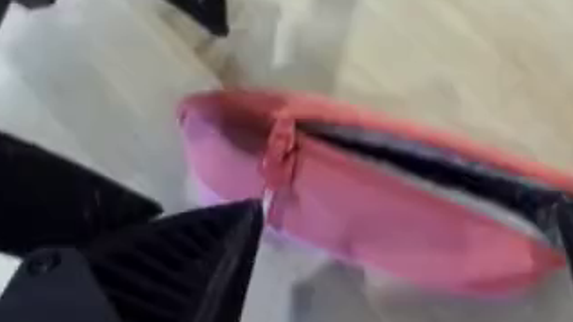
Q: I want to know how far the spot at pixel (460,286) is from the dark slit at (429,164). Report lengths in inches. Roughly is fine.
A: 3
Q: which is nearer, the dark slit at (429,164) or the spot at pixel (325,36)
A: dark slit at (429,164)
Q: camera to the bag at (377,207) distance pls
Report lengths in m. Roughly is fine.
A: 0.33
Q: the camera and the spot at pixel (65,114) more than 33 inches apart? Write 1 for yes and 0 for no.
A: 0
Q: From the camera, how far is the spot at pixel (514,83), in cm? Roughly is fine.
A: 41
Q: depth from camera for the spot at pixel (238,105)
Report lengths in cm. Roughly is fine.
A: 34
